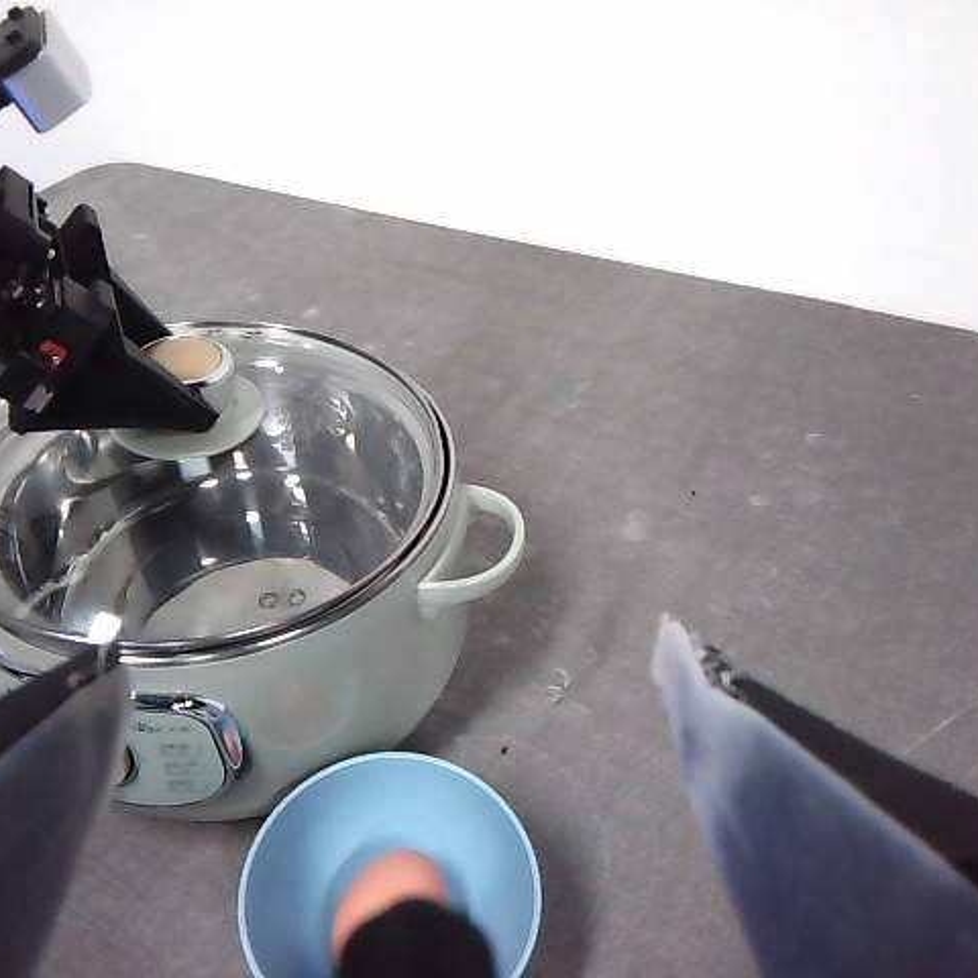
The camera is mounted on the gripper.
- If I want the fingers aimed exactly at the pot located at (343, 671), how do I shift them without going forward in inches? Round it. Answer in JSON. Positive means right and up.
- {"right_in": -1, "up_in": -5}
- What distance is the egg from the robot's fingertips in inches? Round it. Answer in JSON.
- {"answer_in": 11}
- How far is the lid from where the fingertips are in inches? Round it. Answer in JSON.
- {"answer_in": 15}
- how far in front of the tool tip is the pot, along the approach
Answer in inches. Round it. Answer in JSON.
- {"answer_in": 8}
